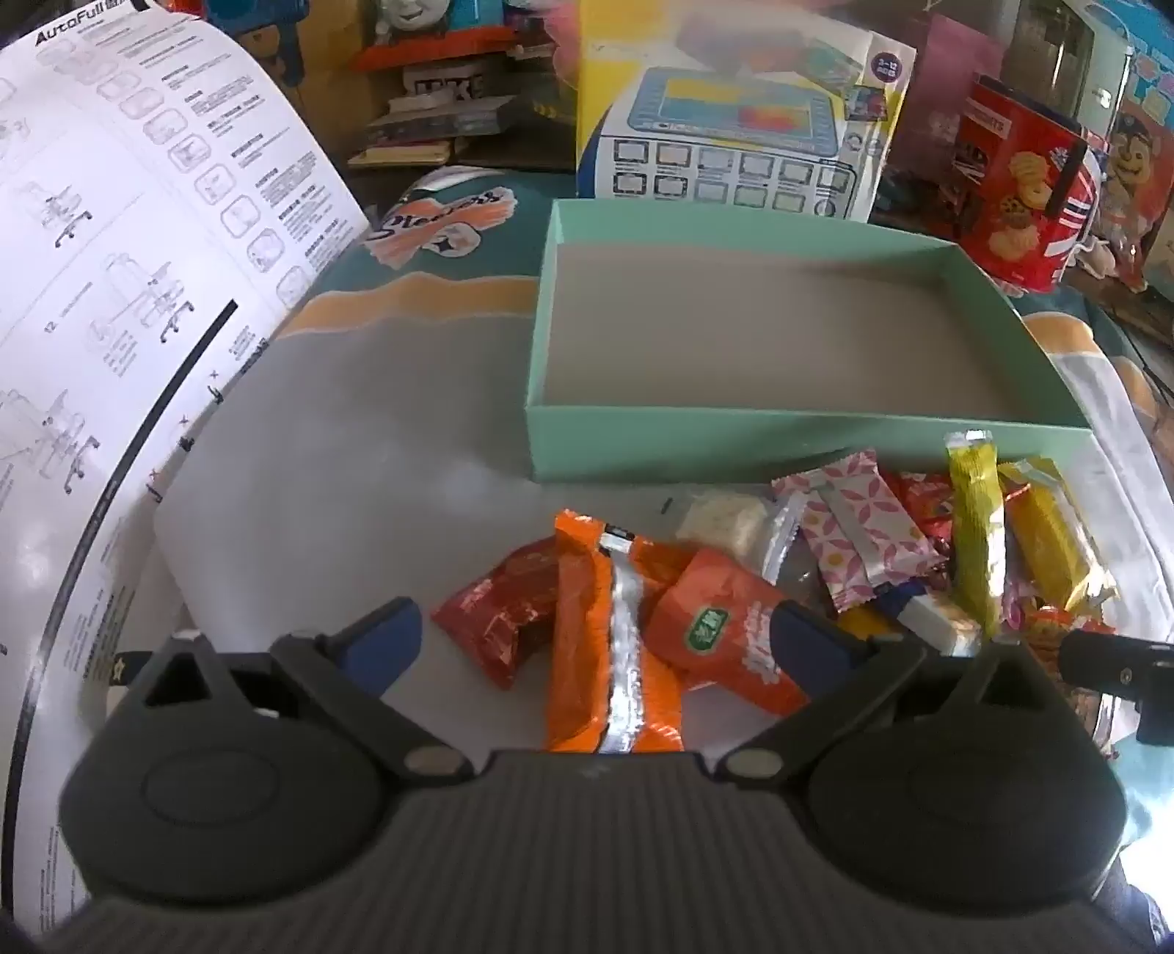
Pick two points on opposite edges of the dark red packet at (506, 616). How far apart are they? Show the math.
Real size ≈ 5.7 cm
Edges: (466, 655), (557, 567)
Size in the image = √((557 − 466)² + (655 − 567)²) = 127 px
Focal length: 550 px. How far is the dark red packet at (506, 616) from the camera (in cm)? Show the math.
Distance = focal length × real size ÷ size in the image = 550 × 5.7 ÷ 127 = 24.7 cm
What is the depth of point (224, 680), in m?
0.067
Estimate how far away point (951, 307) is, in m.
0.416
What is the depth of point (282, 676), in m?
0.076
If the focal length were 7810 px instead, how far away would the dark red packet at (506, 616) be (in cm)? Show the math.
Distance = focal length × real size ÷ size in the image = 7810 × 5.7 ÷ 127 = 350.5 cm
